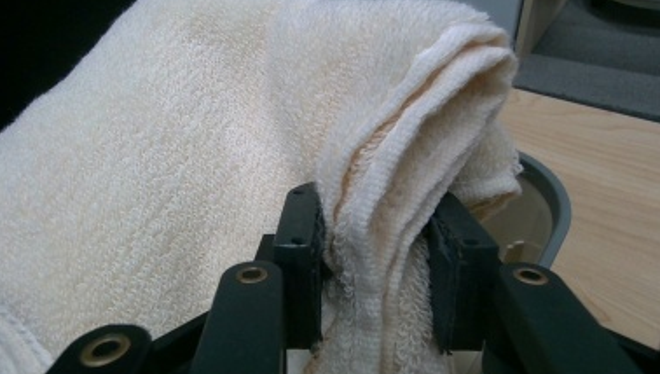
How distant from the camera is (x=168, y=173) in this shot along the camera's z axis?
10.0cm

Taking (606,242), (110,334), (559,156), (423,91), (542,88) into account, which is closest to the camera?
(110,334)

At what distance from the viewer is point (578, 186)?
273 mm

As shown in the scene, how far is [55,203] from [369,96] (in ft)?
0.29

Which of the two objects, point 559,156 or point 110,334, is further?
point 559,156

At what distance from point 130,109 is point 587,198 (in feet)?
0.94

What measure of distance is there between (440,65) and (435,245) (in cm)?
3.8

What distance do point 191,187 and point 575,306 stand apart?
88mm

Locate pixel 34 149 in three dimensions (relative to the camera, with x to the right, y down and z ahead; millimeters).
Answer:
(-88, -11, 112)

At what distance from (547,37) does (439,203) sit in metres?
1.60

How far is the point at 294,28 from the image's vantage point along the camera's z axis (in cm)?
9.7

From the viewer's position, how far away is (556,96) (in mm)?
1166

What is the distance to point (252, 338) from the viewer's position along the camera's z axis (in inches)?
2.15

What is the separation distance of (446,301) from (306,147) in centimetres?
4.7

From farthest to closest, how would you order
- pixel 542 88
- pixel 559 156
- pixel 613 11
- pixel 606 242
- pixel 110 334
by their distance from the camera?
pixel 613 11 > pixel 542 88 > pixel 559 156 > pixel 606 242 > pixel 110 334

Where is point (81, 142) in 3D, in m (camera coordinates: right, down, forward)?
(-0.072, -0.013, 0.109)

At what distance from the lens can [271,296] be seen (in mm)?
63

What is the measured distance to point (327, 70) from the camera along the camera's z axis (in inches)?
3.57

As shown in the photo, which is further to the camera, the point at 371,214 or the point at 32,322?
the point at 32,322

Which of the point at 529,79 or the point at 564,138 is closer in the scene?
the point at 564,138

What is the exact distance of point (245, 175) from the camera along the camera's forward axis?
0.10 metres

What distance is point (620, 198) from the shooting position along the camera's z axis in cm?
26.0

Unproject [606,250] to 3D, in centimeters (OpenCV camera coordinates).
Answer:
(17.6, 4.1, 23.7)
